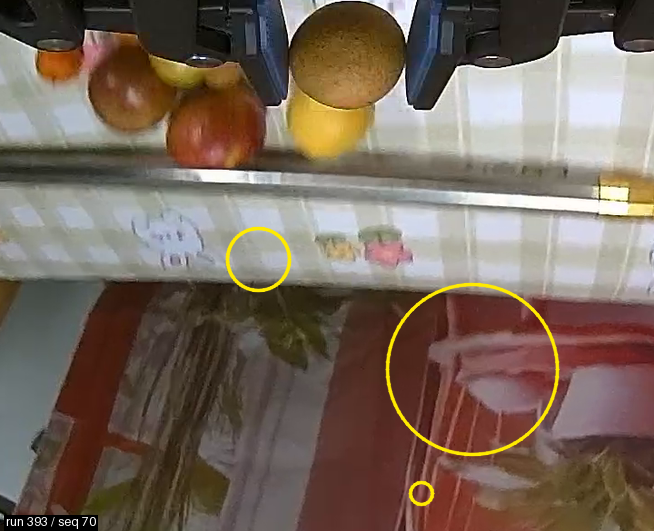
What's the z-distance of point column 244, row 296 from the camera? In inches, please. around 35.4 inches
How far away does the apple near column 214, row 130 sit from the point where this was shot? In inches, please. around 17.2 inches
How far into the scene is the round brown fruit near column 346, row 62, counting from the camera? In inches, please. around 5.6 inches
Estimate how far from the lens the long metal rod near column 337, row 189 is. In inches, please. around 19.2 inches
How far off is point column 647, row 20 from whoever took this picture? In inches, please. around 3.4 inches
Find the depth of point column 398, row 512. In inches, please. around 26.3 inches
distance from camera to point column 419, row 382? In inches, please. around 30.0 inches
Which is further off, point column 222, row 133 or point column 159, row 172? point column 159, row 172
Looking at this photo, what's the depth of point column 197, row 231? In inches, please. around 24.1 inches
